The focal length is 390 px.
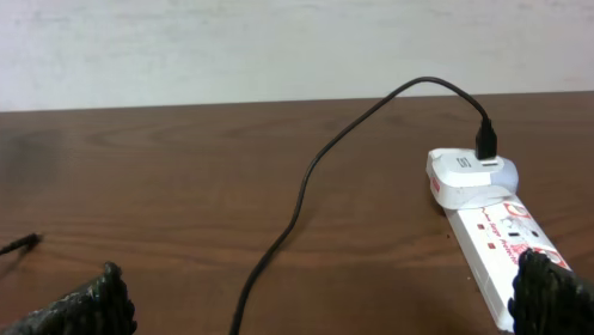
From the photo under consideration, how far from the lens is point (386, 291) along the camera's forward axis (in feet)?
0.967

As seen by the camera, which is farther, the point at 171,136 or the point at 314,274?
the point at 171,136

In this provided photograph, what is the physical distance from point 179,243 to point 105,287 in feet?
0.921

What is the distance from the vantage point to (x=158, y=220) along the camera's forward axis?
0.389 metres

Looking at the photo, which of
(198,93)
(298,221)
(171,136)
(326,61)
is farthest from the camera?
(198,93)

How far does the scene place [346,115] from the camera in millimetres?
562

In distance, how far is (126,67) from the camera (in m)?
0.611

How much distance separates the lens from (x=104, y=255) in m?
0.353

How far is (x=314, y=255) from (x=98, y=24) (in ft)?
1.598

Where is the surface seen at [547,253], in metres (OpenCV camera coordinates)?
(0.185, 0.063, 0.278)

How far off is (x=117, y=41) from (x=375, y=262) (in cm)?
50.7

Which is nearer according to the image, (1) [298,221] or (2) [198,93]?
(1) [298,221]

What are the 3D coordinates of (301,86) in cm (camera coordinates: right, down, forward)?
(0.8, -12.7, 61.1)

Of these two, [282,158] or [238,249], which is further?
[282,158]

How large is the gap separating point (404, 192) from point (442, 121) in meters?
0.180

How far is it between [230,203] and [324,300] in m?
0.156

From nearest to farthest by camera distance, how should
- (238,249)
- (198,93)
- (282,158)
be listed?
(238,249) → (282,158) → (198,93)

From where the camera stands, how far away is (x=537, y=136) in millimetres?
473

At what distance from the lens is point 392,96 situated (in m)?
0.593

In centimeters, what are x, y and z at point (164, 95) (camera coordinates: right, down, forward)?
(-21.4, -11.7, 63.2)

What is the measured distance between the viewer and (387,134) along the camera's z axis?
1.652ft

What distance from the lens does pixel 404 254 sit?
32.5 centimetres

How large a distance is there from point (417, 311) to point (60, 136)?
538 mm
